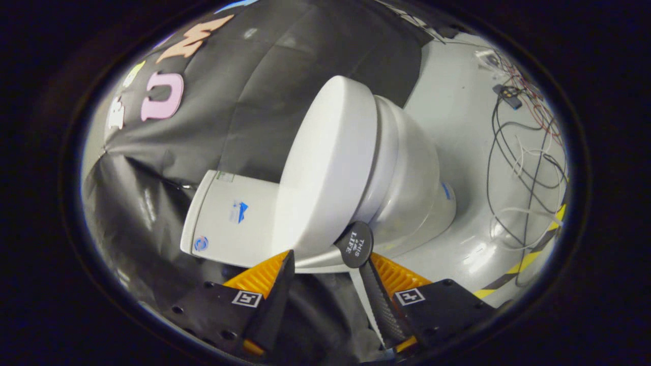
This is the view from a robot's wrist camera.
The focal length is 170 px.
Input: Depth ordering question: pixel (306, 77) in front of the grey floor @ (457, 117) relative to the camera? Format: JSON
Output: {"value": false}
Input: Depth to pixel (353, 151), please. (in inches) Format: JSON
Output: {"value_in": 4.3}
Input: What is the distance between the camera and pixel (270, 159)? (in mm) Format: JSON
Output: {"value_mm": 660}
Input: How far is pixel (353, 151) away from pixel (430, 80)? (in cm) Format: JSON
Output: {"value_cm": 75.6}
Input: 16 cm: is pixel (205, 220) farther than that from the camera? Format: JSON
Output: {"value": true}
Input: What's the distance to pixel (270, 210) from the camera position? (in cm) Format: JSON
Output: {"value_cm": 45.6}
